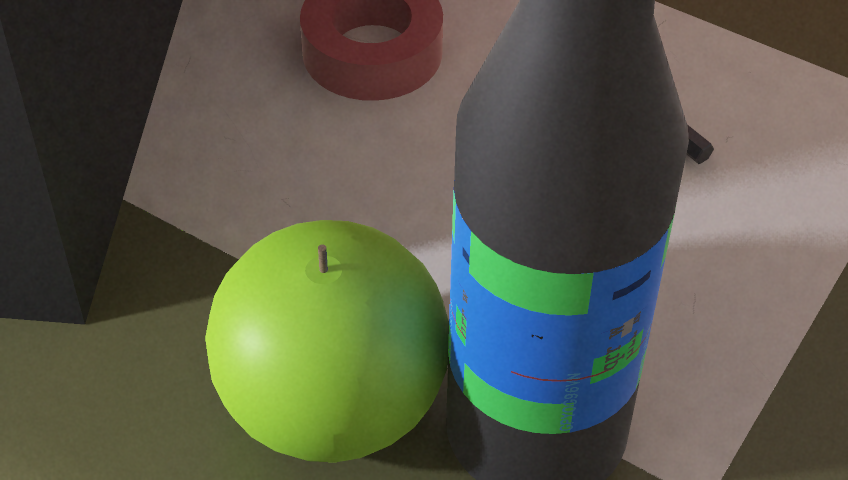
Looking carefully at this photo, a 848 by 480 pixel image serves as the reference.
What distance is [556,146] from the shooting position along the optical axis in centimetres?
35.5

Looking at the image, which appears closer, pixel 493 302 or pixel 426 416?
pixel 493 302

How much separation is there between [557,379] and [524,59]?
106mm

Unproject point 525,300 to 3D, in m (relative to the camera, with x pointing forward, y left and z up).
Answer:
(0.393, -0.027, -0.016)

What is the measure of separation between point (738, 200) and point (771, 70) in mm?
74

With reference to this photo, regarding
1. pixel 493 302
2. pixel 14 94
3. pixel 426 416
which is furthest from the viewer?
pixel 426 416

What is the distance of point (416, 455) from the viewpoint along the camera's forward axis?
48.1cm

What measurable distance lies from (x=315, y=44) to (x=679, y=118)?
23.6cm

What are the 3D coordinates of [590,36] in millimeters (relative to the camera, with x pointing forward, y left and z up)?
(338, -38, 46)

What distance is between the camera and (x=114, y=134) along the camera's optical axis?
533mm

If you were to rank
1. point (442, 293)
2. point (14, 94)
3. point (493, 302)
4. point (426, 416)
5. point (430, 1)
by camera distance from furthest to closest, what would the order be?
point (430, 1) → point (442, 293) → point (426, 416) → point (14, 94) → point (493, 302)

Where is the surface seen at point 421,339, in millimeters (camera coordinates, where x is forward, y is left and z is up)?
(442, 1, -30)

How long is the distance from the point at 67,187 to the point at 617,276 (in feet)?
0.632

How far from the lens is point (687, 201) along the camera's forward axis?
21.74 inches

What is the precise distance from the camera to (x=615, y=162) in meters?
0.358

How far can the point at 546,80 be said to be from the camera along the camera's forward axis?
1.144ft

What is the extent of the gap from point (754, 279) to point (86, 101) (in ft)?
0.788

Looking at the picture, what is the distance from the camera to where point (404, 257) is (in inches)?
17.91

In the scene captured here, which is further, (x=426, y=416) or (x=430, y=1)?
(x=430, y=1)

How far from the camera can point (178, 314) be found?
1.696 ft

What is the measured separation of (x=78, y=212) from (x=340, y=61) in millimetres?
128

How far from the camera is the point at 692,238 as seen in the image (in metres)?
0.541

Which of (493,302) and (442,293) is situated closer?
(493,302)
